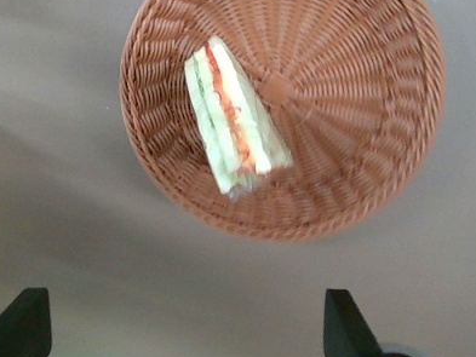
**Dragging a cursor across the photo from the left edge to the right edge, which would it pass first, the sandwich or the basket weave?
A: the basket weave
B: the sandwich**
B

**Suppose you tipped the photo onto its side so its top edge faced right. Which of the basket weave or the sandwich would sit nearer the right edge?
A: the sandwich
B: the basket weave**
B

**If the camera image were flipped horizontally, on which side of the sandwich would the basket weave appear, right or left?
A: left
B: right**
A

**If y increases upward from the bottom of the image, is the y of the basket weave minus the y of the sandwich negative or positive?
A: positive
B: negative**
A

